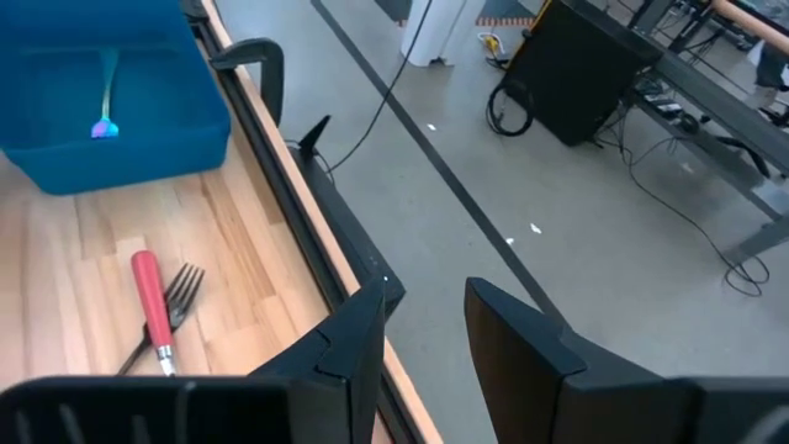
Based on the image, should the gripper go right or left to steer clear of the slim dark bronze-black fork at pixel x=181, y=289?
right
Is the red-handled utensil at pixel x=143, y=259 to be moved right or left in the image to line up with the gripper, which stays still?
right
